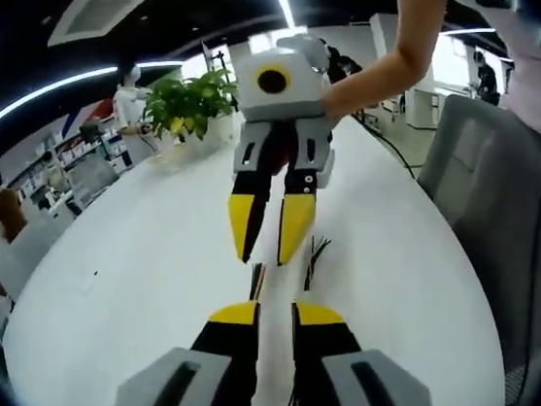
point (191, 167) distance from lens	63.2 cm
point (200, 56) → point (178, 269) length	652.9 cm
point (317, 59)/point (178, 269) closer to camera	point (317, 59)
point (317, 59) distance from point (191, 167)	56.9 cm
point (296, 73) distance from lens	14.2 cm
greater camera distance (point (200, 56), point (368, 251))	point (200, 56)
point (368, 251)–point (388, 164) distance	24.1 cm
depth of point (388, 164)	36.4 cm
